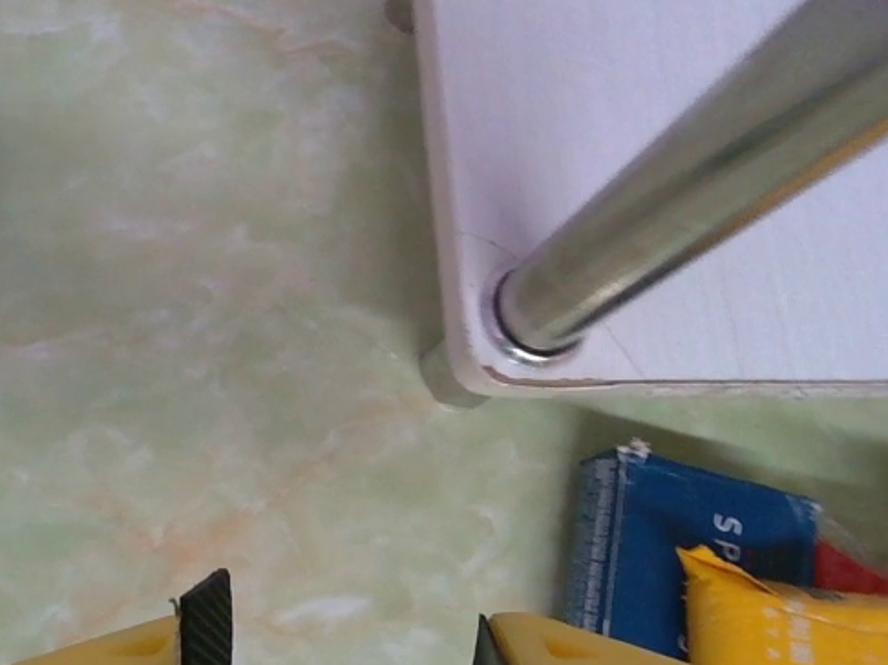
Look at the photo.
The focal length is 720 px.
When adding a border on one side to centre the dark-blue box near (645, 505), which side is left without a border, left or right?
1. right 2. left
2.
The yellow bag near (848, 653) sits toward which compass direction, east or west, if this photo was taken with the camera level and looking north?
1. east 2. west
1.
